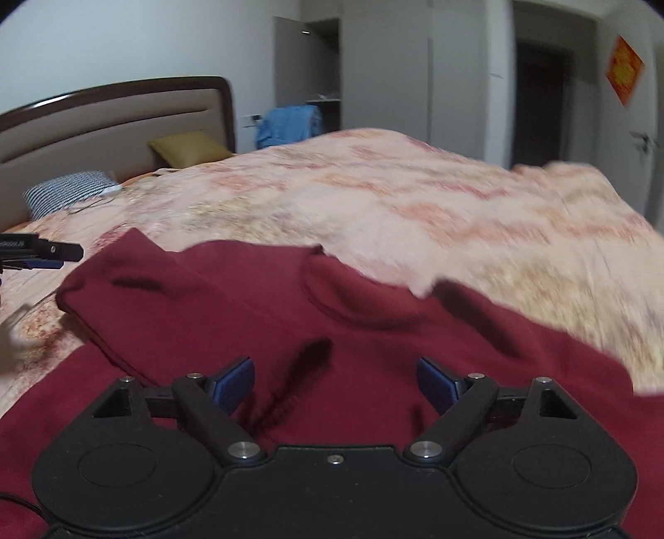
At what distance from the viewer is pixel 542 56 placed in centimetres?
242.1

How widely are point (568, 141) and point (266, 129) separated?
11.546 ft

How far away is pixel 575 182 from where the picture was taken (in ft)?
2.496

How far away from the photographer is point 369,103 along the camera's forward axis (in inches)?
95.80

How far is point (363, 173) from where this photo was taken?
2.754 ft

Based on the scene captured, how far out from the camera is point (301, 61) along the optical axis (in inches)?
98.05

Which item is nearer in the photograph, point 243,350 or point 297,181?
point 243,350

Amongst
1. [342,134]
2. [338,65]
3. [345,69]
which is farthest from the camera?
[338,65]

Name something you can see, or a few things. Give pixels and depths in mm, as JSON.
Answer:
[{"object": "floral bedspread", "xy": [457, 216], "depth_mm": 505}]

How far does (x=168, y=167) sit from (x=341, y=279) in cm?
157.5

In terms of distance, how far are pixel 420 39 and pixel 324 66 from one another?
124.0 cm

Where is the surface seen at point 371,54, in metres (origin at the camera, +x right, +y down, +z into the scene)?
(0.295, -2.060, 2.185)

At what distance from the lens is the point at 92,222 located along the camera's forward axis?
525 mm

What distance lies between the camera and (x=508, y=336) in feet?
0.643

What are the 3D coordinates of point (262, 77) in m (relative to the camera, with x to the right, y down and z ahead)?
(-0.662, -1.820, 2.207)

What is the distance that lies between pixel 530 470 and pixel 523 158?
4252 millimetres

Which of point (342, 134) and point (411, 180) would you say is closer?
point (411, 180)

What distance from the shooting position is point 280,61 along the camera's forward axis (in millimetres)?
2290
